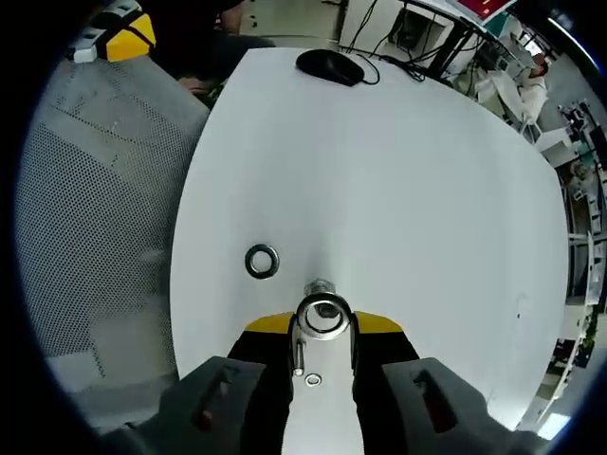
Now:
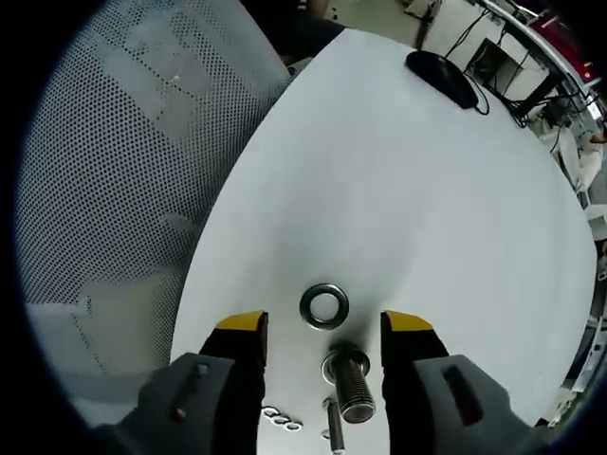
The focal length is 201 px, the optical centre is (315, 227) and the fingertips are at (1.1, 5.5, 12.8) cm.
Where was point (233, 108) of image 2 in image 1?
[169, 142]
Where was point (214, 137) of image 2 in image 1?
[161, 171]
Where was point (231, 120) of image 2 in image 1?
[171, 153]
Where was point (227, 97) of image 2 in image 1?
[160, 134]
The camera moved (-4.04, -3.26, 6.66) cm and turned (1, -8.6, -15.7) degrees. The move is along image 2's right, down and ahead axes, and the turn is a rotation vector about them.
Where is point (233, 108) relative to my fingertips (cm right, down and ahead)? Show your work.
In image 1: (169, 142)
Lens distortion: too large to triangulate
Depth ≈ 15.9 cm
Right of the camera ≈ -8.0 cm
Down from the camera ≈ -11.6 cm
Offset = (right, down, depth) − fingertips = (-8.0, -11.6, 15.9) − (1.1, 5.5, 12.8) = (-9.1, -17.1, 3.1) cm
Would closing now pinch that exact spot? no
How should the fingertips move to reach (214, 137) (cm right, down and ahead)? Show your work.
In image 1: (161, 171)
Lens distortion: too large to triangulate
Depth ≈ 15.9 cm
Right of the camera ≈ -9.5 cm
Down from the camera ≈ -8.4 cm
Offset = (right, down, depth) − fingertips = (-9.5, -8.4, 15.9) − (1.1, 5.5, 12.8) = (-10.6, -13.9, 3.1) cm
Would closing now pinch that exact spot? no
